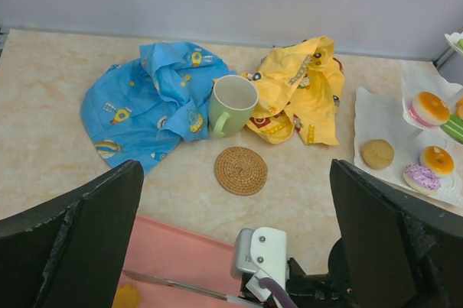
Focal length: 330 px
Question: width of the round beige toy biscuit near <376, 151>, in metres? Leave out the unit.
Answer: 0.062

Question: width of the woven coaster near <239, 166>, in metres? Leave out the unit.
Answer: 0.098

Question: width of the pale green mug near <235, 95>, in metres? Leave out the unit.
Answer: 0.073

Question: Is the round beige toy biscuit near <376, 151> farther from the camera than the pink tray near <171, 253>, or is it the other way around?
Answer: round beige toy biscuit

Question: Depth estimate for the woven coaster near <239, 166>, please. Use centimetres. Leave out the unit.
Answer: 60.7

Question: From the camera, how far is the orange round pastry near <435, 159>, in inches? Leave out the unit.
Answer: 27.2

